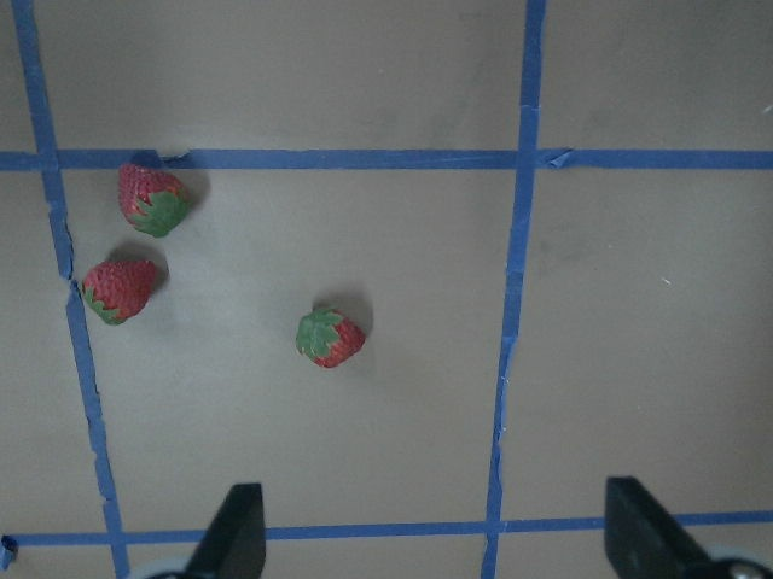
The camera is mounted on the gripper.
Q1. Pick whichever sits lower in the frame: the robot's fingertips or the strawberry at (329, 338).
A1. the robot's fingertips

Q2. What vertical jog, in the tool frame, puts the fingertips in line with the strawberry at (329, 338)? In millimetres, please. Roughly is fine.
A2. up 21

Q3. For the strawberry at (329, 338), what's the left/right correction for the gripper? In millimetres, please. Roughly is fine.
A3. left 44

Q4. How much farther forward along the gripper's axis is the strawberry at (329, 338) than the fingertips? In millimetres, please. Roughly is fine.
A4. 128

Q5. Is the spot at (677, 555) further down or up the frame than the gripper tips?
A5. down

